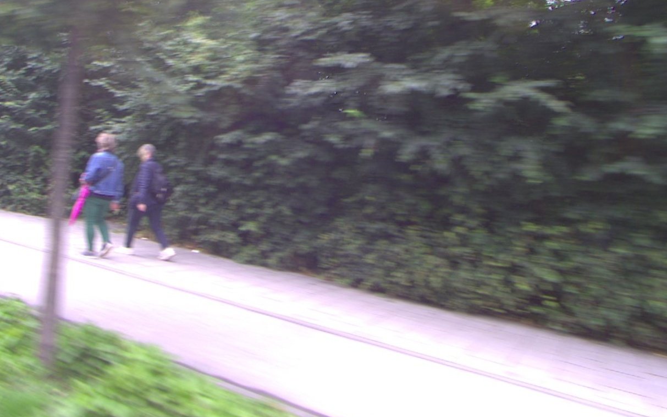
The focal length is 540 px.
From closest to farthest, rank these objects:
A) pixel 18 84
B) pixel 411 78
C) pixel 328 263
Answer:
pixel 411 78 → pixel 328 263 → pixel 18 84

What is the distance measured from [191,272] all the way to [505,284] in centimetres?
403

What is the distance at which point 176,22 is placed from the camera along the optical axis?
3463 millimetres

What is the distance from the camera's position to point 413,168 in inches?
345

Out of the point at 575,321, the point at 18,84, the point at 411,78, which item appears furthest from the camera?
the point at 18,84

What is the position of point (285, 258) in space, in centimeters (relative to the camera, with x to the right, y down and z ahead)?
(-79, 77, 872)

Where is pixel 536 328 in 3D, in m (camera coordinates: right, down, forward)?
(2.36, 1.35, 6.67)

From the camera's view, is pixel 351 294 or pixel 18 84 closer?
pixel 351 294

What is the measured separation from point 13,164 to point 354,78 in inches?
362

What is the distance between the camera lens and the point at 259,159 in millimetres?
7962

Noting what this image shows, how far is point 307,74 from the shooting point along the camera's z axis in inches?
310

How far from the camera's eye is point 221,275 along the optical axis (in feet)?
23.3

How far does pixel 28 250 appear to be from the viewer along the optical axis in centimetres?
700

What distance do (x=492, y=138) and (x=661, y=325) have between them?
2725 millimetres

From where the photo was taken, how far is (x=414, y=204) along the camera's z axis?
7.51m

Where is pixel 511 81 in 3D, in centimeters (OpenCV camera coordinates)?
(209, -145, 662)

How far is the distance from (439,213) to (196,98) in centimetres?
411

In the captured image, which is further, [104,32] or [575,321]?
[575,321]

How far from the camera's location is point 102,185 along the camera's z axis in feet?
23.1

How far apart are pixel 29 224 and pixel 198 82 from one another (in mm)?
4028

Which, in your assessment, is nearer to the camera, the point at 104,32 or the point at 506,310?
the point at 104,32

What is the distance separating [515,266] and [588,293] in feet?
2.79

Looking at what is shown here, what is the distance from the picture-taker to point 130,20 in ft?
11.7
